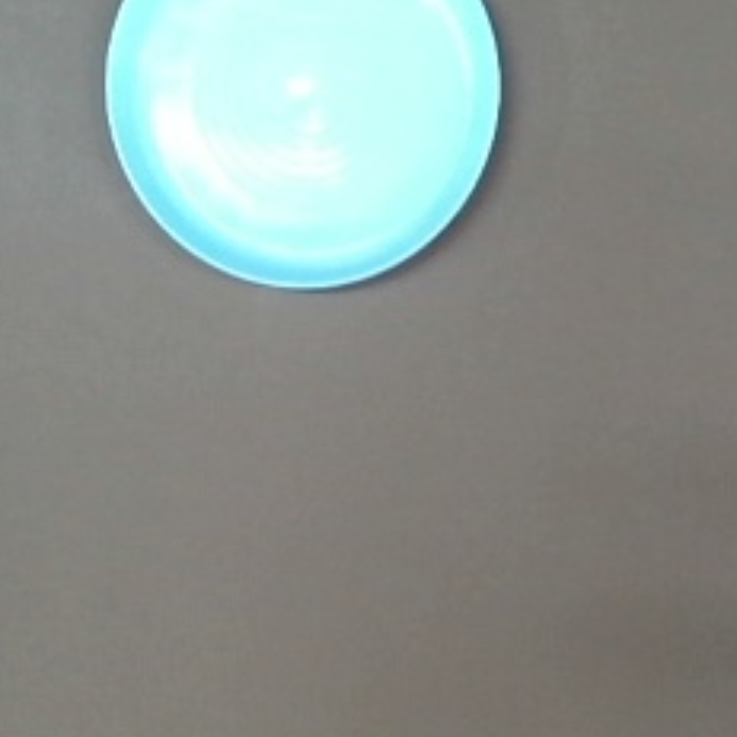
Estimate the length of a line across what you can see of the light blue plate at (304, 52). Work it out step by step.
Physical size ≈ 18.4 cm
Edges: (106, 87), (499, 87)
Apparent size = 499 − 106 = 393 px
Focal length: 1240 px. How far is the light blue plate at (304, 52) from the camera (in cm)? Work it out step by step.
Depth = focal length × physical size ÷ apparent size = 1240 × 18.4 ÷ 393 = 58.1 cm
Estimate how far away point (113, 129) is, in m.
0.577
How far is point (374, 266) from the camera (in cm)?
59.2
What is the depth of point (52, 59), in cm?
59.4
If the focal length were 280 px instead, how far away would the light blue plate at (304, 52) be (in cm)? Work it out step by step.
Depth = focal length × physical size ÷ apparent size = 280 × 18.4 ÷ 393 = 13.1 cm
